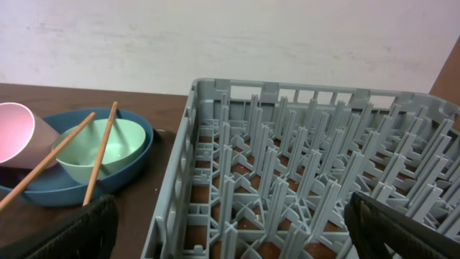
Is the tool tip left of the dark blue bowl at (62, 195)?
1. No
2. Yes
1.
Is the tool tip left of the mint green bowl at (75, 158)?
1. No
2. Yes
1.
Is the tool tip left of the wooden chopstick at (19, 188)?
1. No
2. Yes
1.
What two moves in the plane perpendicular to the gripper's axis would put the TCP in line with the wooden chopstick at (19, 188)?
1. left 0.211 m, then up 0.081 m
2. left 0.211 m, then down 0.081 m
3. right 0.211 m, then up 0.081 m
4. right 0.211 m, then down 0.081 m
2.
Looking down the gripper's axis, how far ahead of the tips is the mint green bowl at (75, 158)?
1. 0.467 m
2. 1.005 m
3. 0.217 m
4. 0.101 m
3.
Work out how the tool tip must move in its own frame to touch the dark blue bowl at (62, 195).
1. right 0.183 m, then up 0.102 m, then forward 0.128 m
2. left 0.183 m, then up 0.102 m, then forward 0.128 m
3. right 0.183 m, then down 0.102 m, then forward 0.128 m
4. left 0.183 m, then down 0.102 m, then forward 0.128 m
4.
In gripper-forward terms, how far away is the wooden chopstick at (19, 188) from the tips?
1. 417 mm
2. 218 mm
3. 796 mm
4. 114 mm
4.
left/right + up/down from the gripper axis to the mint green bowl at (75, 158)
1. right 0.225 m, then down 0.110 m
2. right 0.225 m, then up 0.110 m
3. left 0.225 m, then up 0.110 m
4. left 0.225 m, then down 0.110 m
4.
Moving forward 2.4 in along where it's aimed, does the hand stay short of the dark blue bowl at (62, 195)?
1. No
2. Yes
2.
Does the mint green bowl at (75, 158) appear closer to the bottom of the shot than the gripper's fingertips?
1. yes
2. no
2.
